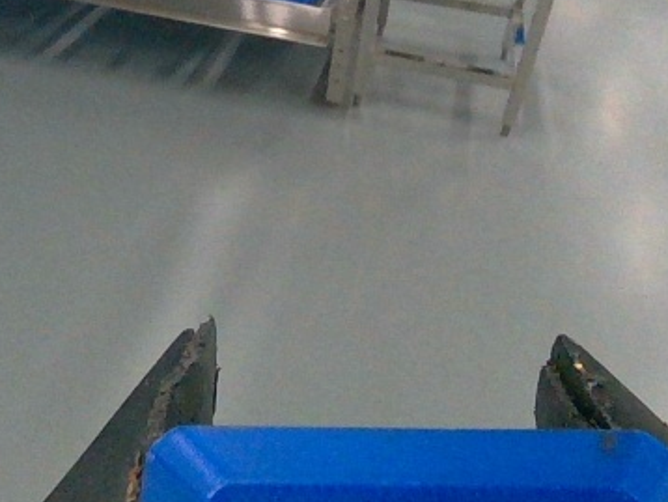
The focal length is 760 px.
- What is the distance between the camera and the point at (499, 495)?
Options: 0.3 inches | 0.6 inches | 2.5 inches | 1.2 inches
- 2.5 inches
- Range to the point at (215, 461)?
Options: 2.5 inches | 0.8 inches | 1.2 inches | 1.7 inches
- 2.5 inches
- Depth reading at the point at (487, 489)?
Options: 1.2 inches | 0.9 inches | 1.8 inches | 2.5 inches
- 2.5 inches
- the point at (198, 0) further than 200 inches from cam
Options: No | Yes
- No
